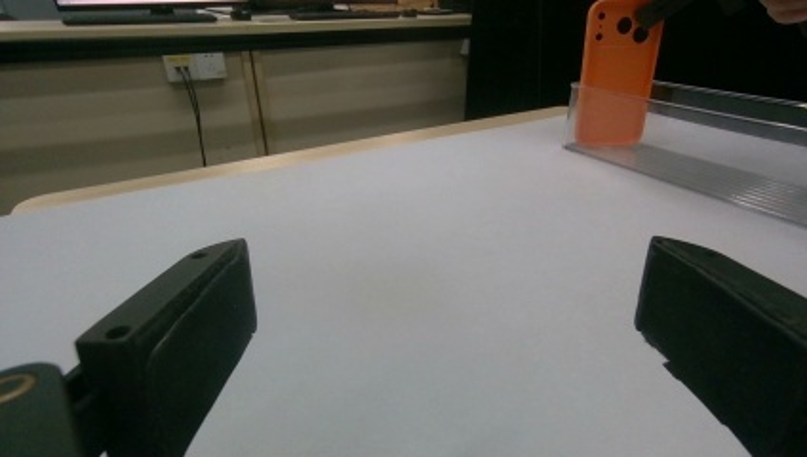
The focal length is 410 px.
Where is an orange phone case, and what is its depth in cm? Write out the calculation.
Pixel: (621, 48)
Opposite edges: (583, 69), (651, 77)
Span in pixels = √((651 − 583)² + (77 − 69)²) = 68 px
True span ≈ 7.3 cm
Distance from the camera = focal length × true span ÷ span in pixels = 410 × 7.3 ÷ 68 = 44.0 cm
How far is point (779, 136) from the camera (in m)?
0.322
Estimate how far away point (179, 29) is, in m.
1.181
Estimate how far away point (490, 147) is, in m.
0.490
